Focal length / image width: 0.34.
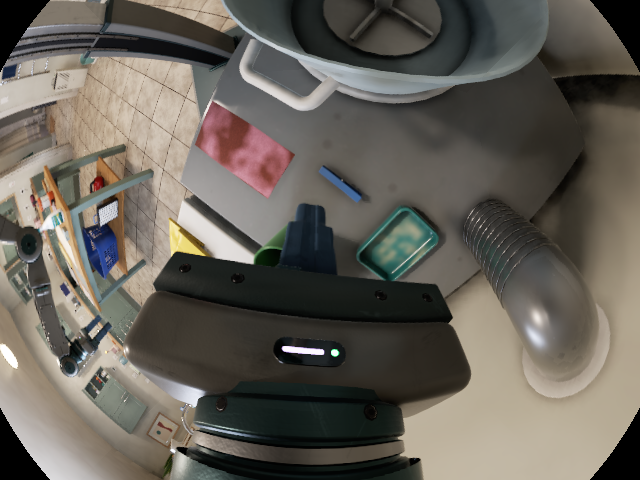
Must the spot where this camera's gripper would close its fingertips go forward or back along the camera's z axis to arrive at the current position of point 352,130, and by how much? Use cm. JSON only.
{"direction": "forward", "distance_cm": 11.0}

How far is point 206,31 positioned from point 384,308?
1.004m

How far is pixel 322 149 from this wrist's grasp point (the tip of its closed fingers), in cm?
17.4

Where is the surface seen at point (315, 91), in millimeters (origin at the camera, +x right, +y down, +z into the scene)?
(-3, -112, 138)

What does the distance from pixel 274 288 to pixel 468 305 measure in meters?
0.418

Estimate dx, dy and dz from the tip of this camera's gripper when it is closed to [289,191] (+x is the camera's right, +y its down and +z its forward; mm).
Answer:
(-41, -59, 175)

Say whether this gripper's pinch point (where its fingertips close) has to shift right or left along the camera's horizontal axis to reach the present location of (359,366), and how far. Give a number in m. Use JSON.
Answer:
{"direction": "right", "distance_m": 0.018}

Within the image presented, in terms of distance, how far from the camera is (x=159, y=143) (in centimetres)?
125.0

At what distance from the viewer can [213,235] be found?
0.418 m

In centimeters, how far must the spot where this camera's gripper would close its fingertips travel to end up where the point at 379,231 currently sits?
18.0

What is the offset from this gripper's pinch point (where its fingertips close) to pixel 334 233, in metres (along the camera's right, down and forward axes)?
(0.031, 0.007, 0.194)

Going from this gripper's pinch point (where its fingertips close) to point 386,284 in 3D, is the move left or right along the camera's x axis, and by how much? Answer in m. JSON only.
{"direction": "right", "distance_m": 0.033}

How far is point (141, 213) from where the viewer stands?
5.422 feet

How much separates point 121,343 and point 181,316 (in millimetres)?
3988

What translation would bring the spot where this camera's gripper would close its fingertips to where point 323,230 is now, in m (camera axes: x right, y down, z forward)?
(0.010, 0.012, -0.035)

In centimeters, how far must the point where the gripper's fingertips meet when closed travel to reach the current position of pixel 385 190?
18.4

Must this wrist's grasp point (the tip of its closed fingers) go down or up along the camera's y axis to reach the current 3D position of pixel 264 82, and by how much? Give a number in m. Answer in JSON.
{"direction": "up", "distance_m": 0.108}

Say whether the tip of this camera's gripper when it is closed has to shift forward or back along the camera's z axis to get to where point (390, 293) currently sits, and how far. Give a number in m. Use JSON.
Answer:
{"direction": "back", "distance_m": 0.087}

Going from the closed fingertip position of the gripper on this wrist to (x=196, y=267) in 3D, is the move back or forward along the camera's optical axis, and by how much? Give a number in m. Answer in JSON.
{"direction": "back", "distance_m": 0.094}

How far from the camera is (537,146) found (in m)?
0.199
